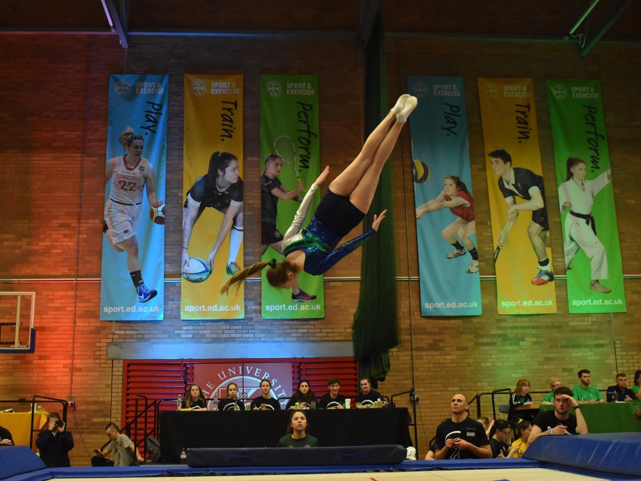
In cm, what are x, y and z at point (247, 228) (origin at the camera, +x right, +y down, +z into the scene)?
(-125, -21, 1038)

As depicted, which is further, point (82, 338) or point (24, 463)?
point (82, 338)

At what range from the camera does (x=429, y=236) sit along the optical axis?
1053 cm

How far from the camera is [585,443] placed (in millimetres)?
4588

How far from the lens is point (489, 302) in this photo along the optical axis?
10.5 metres

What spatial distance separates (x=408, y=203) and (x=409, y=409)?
3499 mm

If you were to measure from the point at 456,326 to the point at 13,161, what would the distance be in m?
8.09

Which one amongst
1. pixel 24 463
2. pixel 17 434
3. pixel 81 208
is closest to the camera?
pixel 24 463

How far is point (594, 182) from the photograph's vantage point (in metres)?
11.0

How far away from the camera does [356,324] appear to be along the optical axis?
29.9 ft

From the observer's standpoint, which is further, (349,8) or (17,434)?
(349,8)

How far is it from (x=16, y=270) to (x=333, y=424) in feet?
20.5

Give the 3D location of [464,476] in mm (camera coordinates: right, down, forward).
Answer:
(994, 1631, 4228)

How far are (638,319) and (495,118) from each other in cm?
432

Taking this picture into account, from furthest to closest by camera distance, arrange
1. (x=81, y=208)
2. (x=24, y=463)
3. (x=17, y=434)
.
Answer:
(x=81, y=208)
(x=17, y=434)
(x=24, y=463)

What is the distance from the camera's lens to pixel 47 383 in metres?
9.61

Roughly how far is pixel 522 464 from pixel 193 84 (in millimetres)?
8283

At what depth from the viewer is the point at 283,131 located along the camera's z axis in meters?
10.7

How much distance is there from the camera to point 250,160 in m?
10.7

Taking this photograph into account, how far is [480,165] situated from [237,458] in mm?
7695

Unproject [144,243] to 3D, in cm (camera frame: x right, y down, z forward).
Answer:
(-292, 4, 1007)

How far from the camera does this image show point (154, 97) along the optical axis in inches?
417

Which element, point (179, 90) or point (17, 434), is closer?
point (17, 434)
